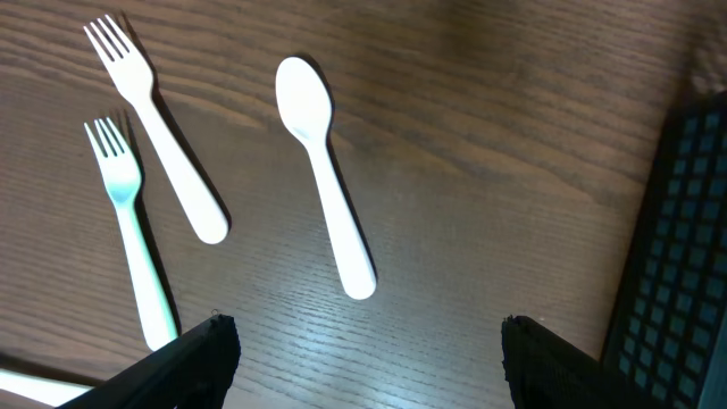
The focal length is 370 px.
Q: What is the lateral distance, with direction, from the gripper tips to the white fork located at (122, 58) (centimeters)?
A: left: 16.1
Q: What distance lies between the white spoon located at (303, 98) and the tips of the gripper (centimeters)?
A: 17.7
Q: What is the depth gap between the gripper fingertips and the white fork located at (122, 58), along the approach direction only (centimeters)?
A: 18.9
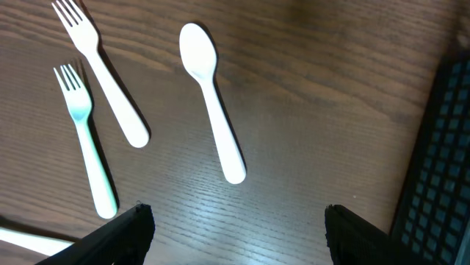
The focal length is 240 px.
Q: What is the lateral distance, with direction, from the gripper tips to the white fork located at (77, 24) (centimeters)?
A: left: 15.9
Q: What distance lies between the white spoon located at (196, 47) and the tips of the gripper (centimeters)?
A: 18.0
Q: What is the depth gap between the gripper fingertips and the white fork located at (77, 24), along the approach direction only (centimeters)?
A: 18.9
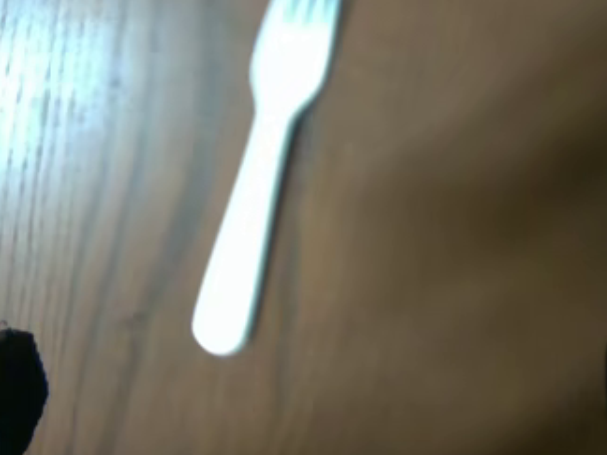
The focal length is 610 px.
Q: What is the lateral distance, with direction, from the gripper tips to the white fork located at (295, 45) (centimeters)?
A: left: 0.8
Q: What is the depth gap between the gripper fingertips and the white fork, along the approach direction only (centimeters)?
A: 16.2
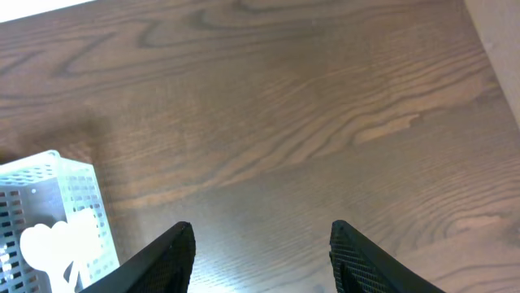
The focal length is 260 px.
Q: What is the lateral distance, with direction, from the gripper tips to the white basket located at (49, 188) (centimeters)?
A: left: 31.1
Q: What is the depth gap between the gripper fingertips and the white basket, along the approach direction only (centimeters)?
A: 25.3
